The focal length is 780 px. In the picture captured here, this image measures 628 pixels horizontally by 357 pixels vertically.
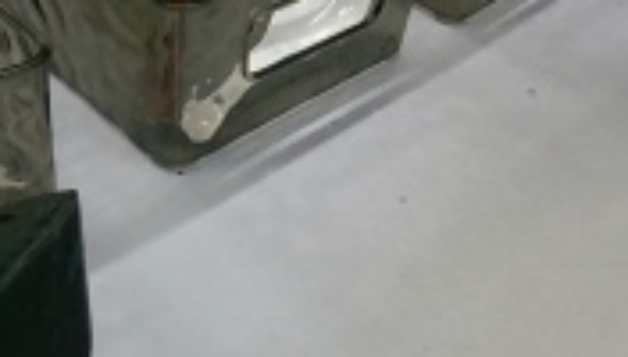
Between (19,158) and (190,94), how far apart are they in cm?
6.8

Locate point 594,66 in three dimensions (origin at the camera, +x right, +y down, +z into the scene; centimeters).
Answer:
(15.0, -6.0, 41.3)

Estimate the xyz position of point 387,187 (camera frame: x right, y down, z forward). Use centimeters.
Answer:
(3.0, 0.4, 32.2)

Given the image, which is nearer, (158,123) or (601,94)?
(158,123)

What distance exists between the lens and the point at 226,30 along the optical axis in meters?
0.277

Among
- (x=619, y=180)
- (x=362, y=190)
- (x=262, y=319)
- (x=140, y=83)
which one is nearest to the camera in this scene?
(x=262, y=319)

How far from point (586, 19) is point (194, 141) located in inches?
10.27

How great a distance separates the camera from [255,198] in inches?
12.04

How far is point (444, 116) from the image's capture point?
0.362m

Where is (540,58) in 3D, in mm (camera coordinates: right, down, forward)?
(120, -63, 409)

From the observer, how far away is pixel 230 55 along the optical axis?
290 mm

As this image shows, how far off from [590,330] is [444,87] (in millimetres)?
144

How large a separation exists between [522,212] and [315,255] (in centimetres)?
9.4

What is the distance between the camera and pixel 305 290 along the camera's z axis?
276 mm

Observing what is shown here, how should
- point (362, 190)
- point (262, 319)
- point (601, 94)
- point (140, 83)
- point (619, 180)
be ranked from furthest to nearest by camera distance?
point (601, 94)
point (619, 180)
point (362, 190)
point (140, 83)
point (262, 319)

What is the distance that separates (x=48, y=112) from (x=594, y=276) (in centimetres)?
21.0

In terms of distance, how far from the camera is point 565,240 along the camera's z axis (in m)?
0.314

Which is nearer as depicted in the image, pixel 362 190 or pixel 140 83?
pixel 140 83

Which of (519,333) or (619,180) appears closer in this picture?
(519,333)

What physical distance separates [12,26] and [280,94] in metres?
0.120

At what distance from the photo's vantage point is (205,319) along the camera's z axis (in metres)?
0.261

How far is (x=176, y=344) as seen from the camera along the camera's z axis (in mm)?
252

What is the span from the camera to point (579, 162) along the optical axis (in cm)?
35.2
